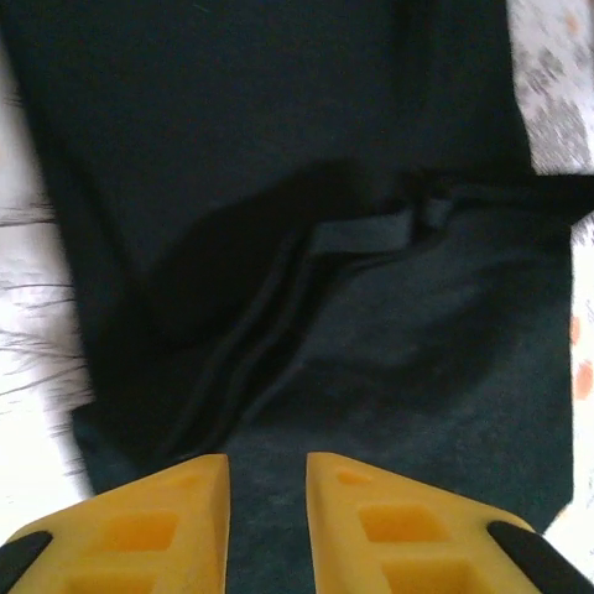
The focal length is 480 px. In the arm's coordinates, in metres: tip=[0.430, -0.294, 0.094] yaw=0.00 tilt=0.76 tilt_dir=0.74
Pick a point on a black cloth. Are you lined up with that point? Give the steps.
Black cloth: at (314, 235)
Going straight down, the gripper lands at: (164, 426)
Error right in the image ≈ 0.054 m
Error up in the image ≈ 0.057 m
Image right, in the arm's axes = (cos(yaw), sin(yaw)) = (cos(0.00), sin(0.00)) = (1.000, 0.000)
Image up, in the arm's axes = (-sin(yaw), cos(yaw)) = (0.000, 1.000)
Move = error right × image right + error up × image up = 0.054 × (1.000, 0.000) + 0.057 × (0.000, 1.000) = (0.054, 0.057) m
Goal = tip + move = (0.430, -0.294) + (0.054, 0.057) = (0.484, -0.237) m
Distance to move = √(0.054² + 0.057²) = 0.079 m
Lined up (within 0.02 m)? 0.079 ≥ 0.02, so no
